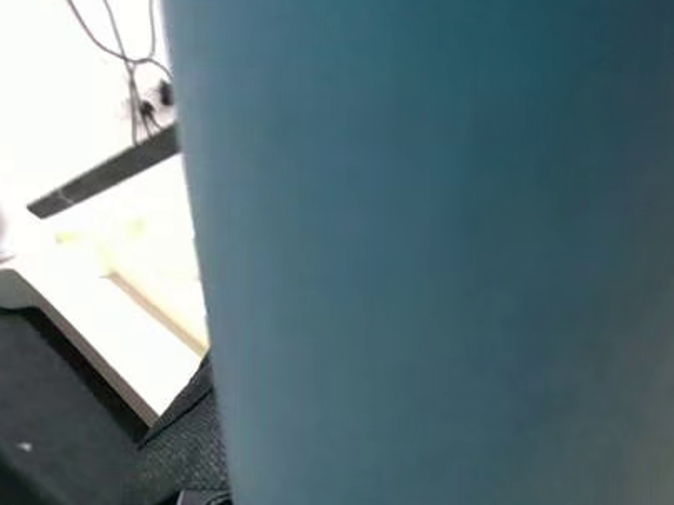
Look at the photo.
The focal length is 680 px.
**Estimate the distance from the camera to pixel column 588, row 69. Give it in centimeters.**
4.1cm

**Find the distance between pixel column 95, row 252 and the camera. Give it in centimeters.**
44.4cm

**Compute the norm of the vector from pixel column 456, row 319 to pixel column 588, row 69. Give it in centimeters.**
2.0cm

**distance camera pixel column 229, row 4
Give it in centimeters.**
4.7cm

**How far from the camera would you say pixel column 456, row 319 is? Give it in centimeters.**
5.1cm

**How far does pixel column 309, row 415 lie from the point of view of this shot? Give it in centimeters.**
6.0cm

